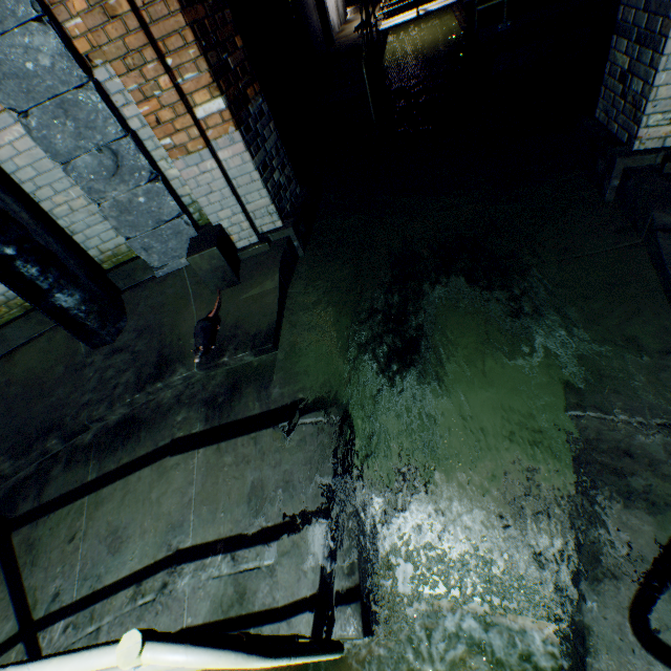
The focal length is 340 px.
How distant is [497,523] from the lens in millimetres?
2068

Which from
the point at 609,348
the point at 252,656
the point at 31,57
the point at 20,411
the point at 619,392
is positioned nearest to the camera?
the point at 252,656

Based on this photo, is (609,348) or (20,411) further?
(20,411)

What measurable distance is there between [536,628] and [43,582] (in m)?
5.51

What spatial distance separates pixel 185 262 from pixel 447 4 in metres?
8.69

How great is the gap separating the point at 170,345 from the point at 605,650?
143 inches

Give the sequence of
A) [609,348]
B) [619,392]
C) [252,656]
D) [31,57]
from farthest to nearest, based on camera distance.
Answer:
[31,57] > [609,348] > [619,392] > [252,656]

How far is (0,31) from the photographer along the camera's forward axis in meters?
2.29

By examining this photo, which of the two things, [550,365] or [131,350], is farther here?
[131,350]

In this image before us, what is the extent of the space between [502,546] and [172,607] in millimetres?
1979

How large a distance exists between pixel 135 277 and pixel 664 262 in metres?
4.72

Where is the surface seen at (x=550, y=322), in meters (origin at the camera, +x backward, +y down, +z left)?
(-2.51, -0.10, -1.61)

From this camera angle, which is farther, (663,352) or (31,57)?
(31,57)

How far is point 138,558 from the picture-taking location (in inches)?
86.8

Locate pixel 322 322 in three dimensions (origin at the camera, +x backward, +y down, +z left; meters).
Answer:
(-3.23, -0.13, 0.13)

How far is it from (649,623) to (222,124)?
425 centimetres

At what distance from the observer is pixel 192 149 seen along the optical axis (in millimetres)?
3037

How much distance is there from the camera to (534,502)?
2.05 meters

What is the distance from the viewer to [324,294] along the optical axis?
350 centimetres

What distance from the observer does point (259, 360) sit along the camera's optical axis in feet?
10.1

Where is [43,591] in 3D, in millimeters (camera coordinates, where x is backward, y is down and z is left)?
(-2254, 1722, 1962)

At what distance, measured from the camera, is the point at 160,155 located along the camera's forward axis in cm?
313

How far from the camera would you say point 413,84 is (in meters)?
7.70
